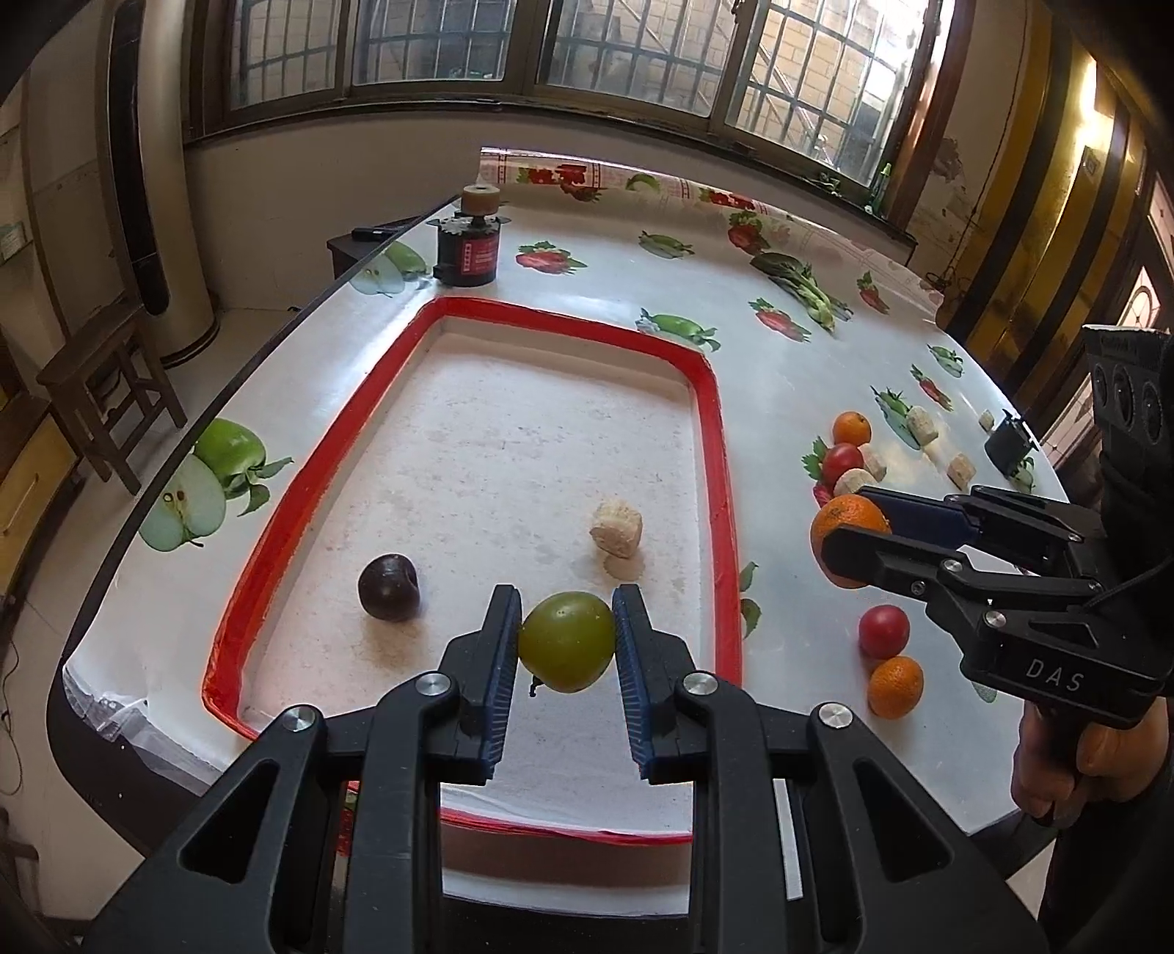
Tap the dark plum on its right side, camera view. Does the dark plum end up closer or farther, relative to the green fruit located at (567, 639)?
=> farther
If I tell someone to run a cable straight from the camera to one object, which needs more cable, the black-and-red jar or the tomato located at (885, 632)?
=> the black-and-red jar
If a pointer landed on the green fruit located at (567, 639) when it was meant for the tomato located at (885, 632), which direction would correct it, right or left?
=> right
Scanning the photo from left to right, which object comes up first: the dark plum or the tomato located at (885, 632)?
=> the dark plum
